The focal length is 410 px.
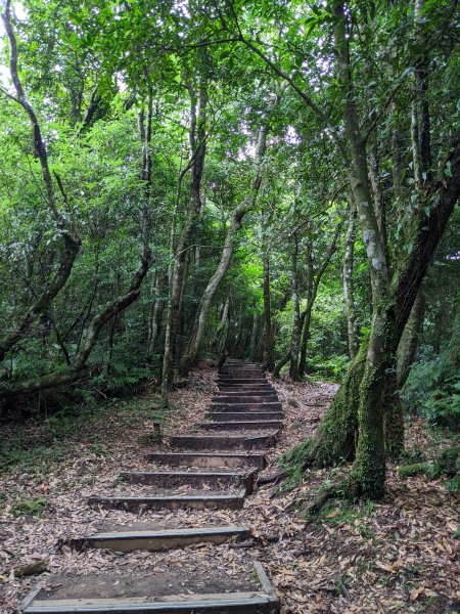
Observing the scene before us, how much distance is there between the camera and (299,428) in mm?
9062

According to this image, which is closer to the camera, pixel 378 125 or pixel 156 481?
pixel 378 125

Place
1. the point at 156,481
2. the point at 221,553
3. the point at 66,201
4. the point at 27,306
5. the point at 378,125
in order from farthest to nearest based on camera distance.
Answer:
the point at 27,306, the point at 66,201, the point at 156,481, the point at 378,125, the point at 221,553

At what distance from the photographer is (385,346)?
4.35 metres

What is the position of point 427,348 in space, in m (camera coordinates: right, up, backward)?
(4.20, -0.88, -8.73)

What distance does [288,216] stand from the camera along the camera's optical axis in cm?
677

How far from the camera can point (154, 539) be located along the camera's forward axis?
4.69 meters

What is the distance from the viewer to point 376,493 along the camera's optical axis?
14.7 feet

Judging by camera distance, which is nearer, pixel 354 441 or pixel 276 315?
pixel 354 441

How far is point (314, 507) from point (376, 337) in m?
2.10

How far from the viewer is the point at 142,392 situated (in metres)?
11.6

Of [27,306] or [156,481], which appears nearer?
[156,481]

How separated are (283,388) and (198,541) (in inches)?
370

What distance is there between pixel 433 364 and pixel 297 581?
4.79 m

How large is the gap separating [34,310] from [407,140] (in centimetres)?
738

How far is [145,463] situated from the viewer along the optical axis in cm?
732

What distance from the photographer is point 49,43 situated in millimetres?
10477

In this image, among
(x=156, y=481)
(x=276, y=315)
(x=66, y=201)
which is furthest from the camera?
(x=276, y=315)

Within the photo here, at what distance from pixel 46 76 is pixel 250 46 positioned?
31.2 ft

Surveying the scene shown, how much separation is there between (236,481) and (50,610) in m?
3.28

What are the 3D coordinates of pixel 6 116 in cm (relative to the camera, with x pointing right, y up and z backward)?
(-539, 460, -993)

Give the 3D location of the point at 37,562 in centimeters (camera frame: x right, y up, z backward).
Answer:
(-196, -259, -418)

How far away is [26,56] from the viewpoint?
11.0m
